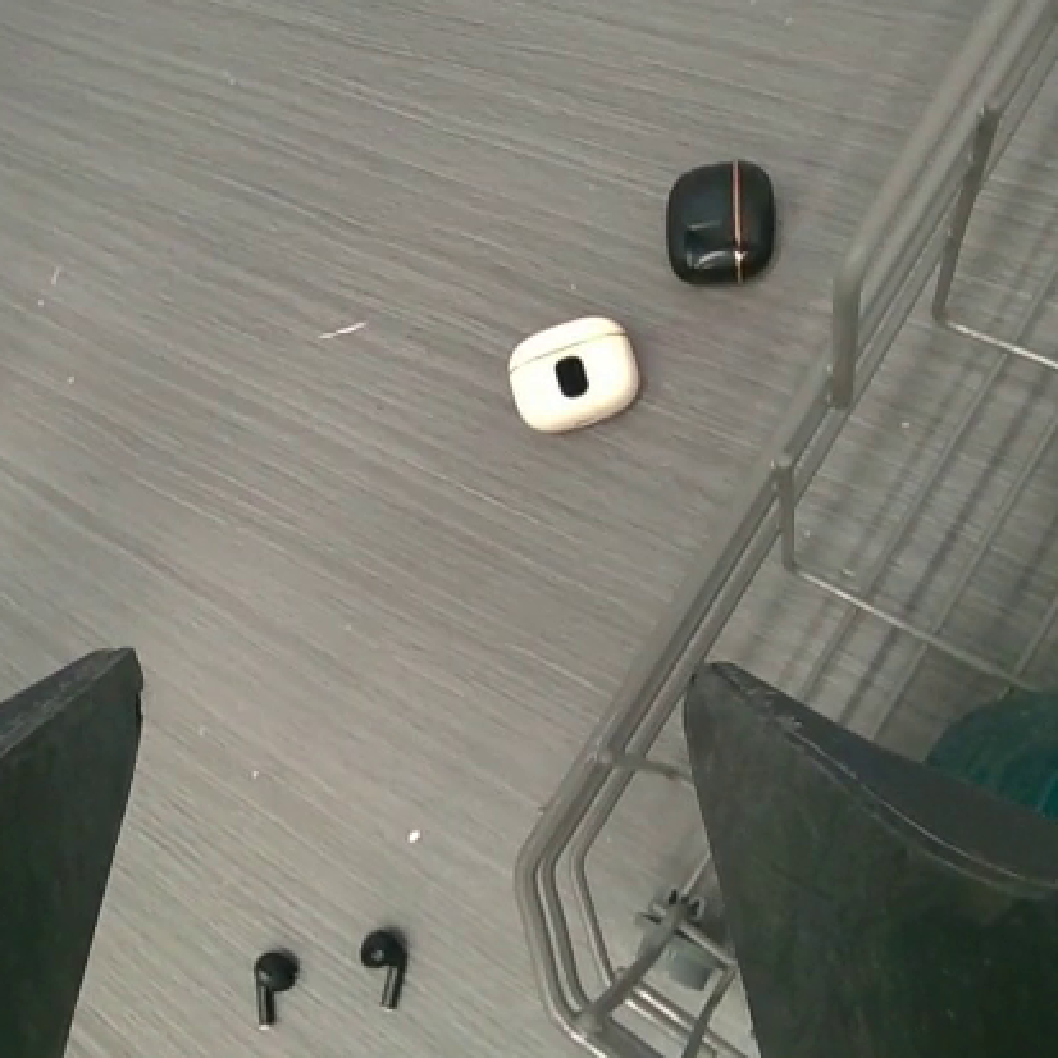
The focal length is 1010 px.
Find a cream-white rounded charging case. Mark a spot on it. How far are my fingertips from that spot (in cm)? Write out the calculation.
Where the fingertips would meet: at (407, 678), depth ≈ 14.9 cm
Cream-white rounded charging case: at (572, 372), depth ≈ 42.0 cm
Ahead = object depth - fingertip depth = 42.0 - 14.9 = 27.1 cm
Right of the fingertips ≈ 6.4 cm
Down from the fingertips ≈ -9.5 cm
Total distance = √(ahead² + right² + down²) = √(27.1² + 6.4² + (-9.5)²) = 29.4 cm
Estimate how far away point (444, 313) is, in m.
0.472
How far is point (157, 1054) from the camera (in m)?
0.437
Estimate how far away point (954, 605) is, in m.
0.373
